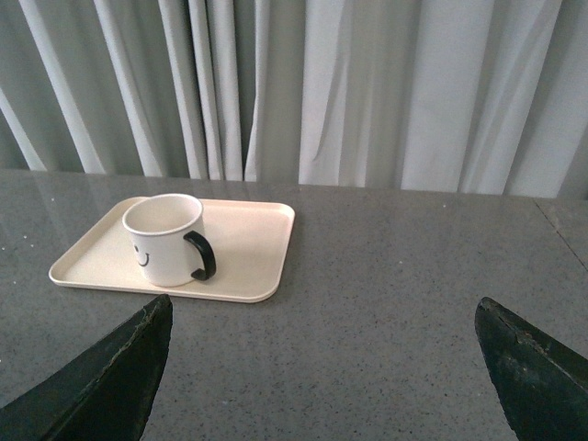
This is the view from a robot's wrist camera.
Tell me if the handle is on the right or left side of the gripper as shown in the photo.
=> Left.
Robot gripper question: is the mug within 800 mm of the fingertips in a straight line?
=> Yes.
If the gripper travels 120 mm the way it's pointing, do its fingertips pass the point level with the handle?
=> No.
